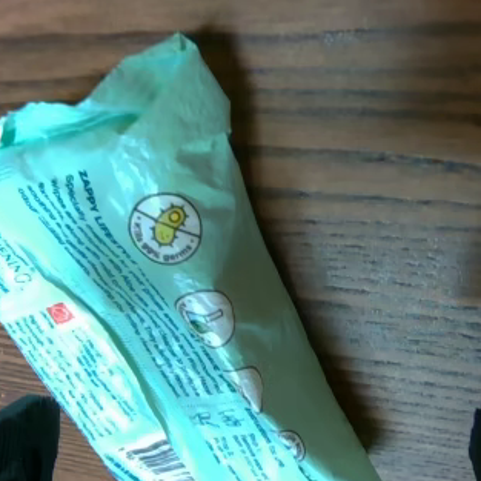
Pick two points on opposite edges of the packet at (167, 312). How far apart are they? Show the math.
True span ≈ 6.2 cm
Edges: (34, 367), (274, 269)
Apparent span = √((274 − 34)² + (367 − 269)²) = 259 px
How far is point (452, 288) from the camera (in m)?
0.11
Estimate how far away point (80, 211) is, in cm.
9.1
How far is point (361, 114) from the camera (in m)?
0.10
